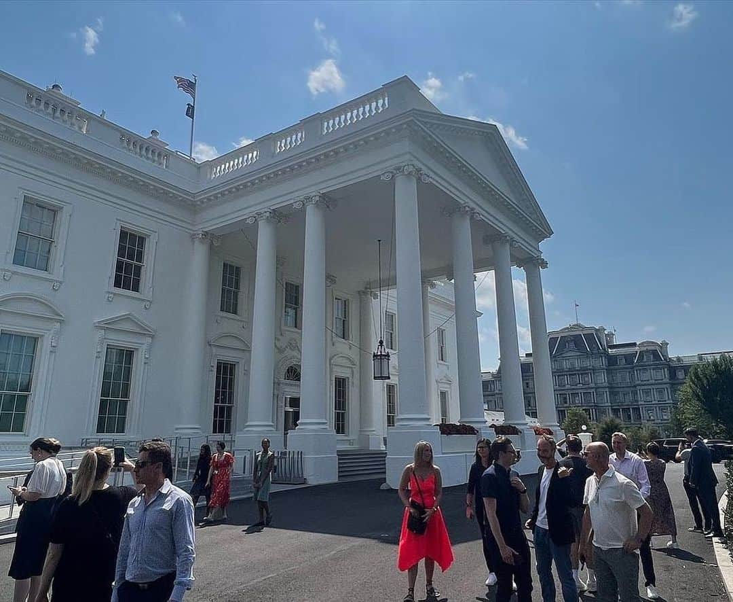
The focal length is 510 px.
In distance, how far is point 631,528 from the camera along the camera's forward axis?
13.4 feet

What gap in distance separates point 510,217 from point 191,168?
1315cm

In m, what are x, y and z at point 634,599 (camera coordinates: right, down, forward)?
(2.07, 2.30, 3.92)

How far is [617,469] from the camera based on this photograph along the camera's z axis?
20.8ft

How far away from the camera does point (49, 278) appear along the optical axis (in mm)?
15078

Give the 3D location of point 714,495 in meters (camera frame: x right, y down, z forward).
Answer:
(5.67, 3.17, 8.28)

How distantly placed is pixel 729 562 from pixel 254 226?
16890mm

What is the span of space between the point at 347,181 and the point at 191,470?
33.8ft

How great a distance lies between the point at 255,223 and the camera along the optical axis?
18781mm

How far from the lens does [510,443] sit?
4996 mm

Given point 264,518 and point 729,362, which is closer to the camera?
point 264,518

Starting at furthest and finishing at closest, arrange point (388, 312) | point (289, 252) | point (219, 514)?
1. point (388, 312)
2. point (289, 252)
3. point (219, 514)

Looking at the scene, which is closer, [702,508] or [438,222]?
[702,508]

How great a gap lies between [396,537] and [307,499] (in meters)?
4.51

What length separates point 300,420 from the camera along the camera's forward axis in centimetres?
1562

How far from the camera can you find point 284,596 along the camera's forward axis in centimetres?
554

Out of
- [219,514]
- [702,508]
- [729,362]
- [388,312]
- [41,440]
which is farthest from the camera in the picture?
[729,362]

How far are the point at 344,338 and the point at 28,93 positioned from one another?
16.2 meters

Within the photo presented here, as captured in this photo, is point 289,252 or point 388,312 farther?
point 388,312

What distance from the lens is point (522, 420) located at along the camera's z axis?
1884 cm

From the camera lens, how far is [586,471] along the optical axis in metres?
5.54

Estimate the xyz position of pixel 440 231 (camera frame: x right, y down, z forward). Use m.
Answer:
(3.08, -2.91, 21.23)

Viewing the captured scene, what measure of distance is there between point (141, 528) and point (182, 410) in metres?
15.8
